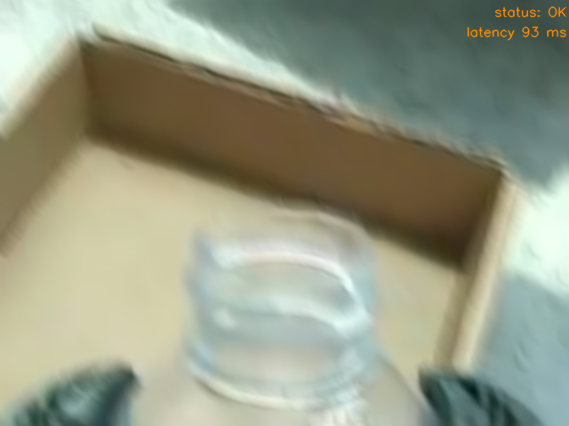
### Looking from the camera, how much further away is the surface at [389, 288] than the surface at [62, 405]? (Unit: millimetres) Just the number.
203

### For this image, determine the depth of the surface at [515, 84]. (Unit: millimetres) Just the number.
385

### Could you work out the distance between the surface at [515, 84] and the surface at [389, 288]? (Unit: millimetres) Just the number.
116

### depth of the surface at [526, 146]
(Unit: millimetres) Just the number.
364

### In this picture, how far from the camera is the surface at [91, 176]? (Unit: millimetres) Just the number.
334

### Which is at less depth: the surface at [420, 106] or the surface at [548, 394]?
surface at [548, 394]

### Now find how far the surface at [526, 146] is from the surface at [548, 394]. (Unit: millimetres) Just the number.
103

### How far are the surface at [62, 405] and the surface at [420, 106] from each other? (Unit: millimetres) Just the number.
278

